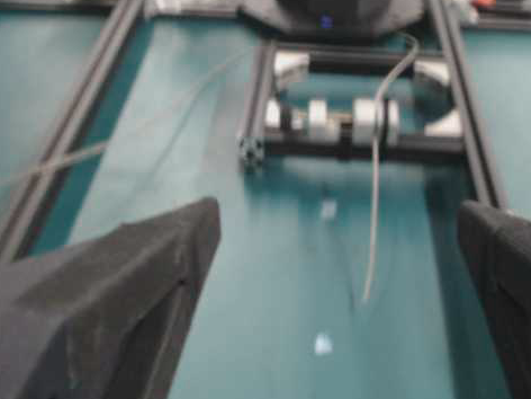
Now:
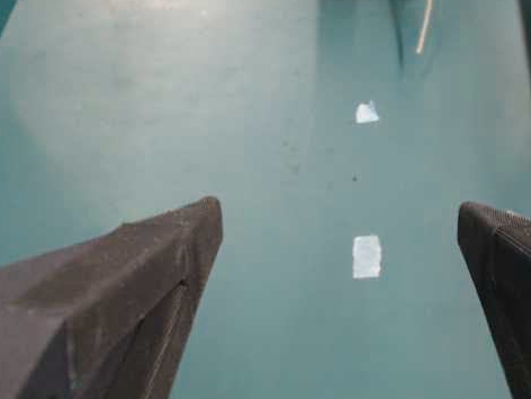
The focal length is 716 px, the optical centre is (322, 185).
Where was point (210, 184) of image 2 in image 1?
out of view
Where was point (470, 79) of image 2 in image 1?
[400, 316]
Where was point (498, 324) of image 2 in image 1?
on the gripper
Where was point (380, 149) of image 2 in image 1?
[333, 372]
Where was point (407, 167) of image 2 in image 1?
[353, 386]
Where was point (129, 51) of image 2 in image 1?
hidden
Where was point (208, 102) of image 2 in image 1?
[206, 335]
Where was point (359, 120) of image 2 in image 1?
[317, 349]
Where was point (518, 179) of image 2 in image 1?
[433, 395]
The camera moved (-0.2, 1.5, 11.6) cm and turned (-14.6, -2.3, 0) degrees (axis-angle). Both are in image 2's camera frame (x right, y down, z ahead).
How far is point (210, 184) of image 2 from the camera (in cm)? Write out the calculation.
Match in image 1: out of view, so can't triangulate
Estimated depth ≈ 27.6 cm
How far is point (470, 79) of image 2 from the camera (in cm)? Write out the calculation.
Match in image 1: (400, 316)
Lens distortion: small
Without the rotation = (400, 316) rotated by (14.6, 2.3, 0) degrees = (428, 132)
Parallax in y = 132 - 79 = 53 px
Pixels from centre = 132 - 185 = -53 px
Depth = (focal length * move down - pixels from centre * move ahead) / parallax = (716 * 1.5 - (-53) * 11.6) / 53 = (1074 - (-614.8)) / 53 = 1688.8 / 53 = 31.9 cm
